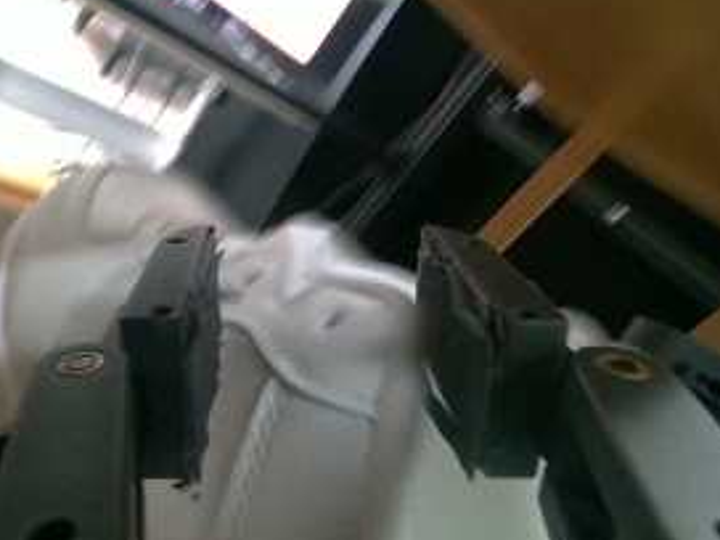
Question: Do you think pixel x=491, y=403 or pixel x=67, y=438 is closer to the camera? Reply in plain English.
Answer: That's pixel x=67, y=438.

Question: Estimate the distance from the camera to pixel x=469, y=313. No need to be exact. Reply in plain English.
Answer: It's 92 mm away.

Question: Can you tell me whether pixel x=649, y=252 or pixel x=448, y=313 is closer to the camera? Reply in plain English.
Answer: Pixel x=448, y=313, by the look of it.

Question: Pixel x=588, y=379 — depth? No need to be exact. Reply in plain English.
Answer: It's 73 mm away.

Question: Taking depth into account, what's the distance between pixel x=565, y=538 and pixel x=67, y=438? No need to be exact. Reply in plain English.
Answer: Best guess: 60 mm.

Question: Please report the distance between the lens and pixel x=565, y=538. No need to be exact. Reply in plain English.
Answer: 73 mm or so.

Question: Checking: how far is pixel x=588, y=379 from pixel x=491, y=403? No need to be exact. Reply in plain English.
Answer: Around 14 mm.

